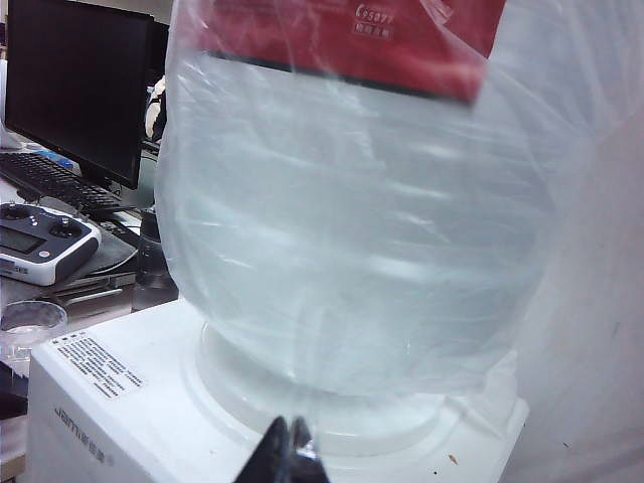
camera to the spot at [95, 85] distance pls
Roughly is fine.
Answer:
About 942 mm.
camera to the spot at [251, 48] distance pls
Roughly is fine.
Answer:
About 206 mm.
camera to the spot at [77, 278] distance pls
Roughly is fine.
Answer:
About 701 mm.
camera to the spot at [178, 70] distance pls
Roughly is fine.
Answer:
About 233 mm.
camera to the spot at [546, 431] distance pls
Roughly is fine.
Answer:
About 426 mm.
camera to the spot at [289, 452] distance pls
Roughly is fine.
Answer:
About 92 mm.
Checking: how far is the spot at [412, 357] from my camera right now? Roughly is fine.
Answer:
About 244 mm.
